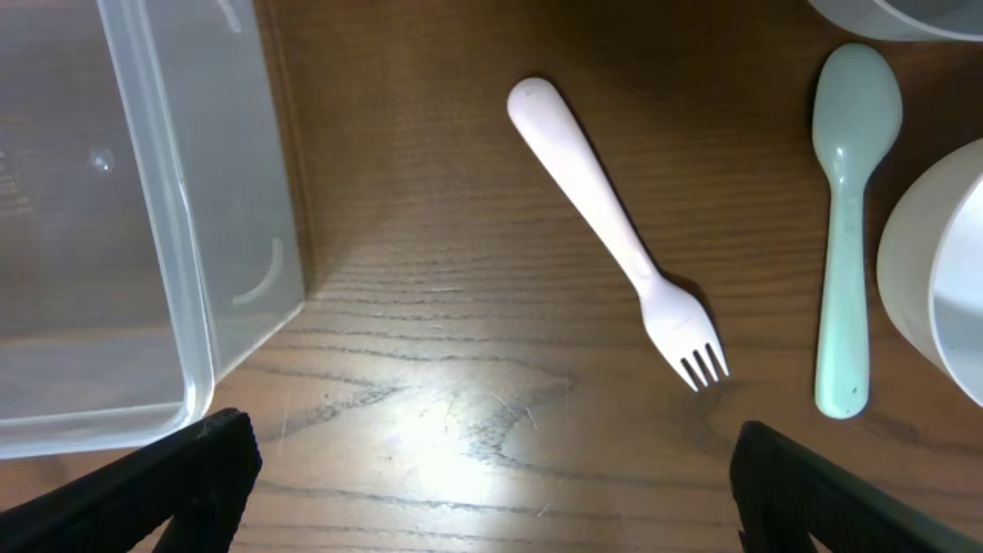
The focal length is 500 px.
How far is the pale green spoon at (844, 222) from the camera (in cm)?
21.2
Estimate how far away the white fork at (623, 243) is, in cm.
22.3
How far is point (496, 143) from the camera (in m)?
0.216
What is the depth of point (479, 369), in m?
0.238
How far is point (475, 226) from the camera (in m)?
0.224
